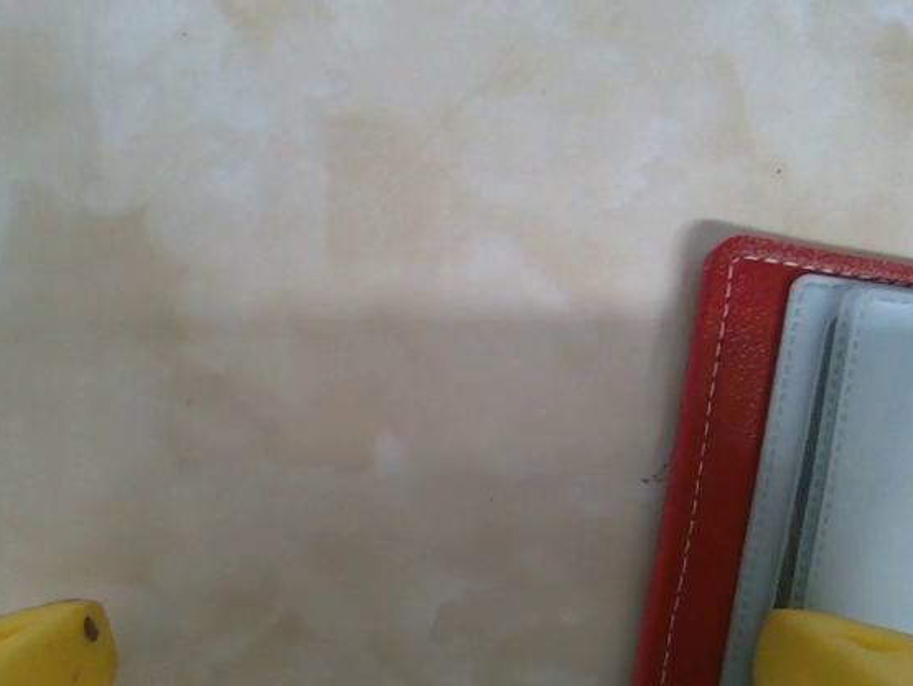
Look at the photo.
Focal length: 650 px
To get the tool pointing straight at the red folding card holder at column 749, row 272, which way do I go and by how much? Answer in a sentence. Answer: Aligning the claw with the red folding card holder in the tool frame takes 4.7cm right and 4.7cm up.
In the direction the gripper is pointing, how far off is the red folding card holder? Answer in a sentence. Answer: Looking down the gripper's axis, the fingertips are behind the red folding card holder by 2.6cm.
